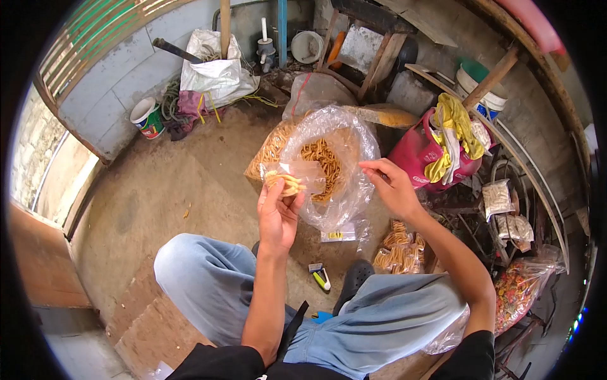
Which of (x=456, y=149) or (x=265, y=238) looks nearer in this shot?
(x=265, y=238)

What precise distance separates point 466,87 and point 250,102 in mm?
1100

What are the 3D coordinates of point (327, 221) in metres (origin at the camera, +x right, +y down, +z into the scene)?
(0.071, 0.078, 0.642)

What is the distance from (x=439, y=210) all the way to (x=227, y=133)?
115.7cm

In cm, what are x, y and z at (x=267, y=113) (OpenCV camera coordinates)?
(-20.3, -44.4, 94.0)

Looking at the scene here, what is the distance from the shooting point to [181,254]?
0.237m

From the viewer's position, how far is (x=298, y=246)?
738 millimetres

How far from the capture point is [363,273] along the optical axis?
671 millimetres

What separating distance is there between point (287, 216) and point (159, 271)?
25.6 centimetres

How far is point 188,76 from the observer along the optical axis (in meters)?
0.704

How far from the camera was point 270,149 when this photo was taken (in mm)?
682

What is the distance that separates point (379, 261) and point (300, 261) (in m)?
0.331

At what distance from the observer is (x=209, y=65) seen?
63.2cm

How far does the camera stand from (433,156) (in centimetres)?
52.5

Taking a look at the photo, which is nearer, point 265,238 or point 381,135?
point 265,238

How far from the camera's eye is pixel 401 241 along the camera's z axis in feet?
2.448

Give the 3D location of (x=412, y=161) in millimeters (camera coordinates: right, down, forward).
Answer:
(399, -136, 645)

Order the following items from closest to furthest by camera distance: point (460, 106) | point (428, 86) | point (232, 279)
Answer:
point (232, 279)
point (460, 106)
point (428, 86)

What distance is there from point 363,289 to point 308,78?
943 mm

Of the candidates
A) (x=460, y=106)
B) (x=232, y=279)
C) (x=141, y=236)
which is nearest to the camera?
(x=232, y=279)

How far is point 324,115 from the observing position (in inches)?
21.89

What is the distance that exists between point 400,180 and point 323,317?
0.590 m

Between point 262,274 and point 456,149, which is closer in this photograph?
point 262,274
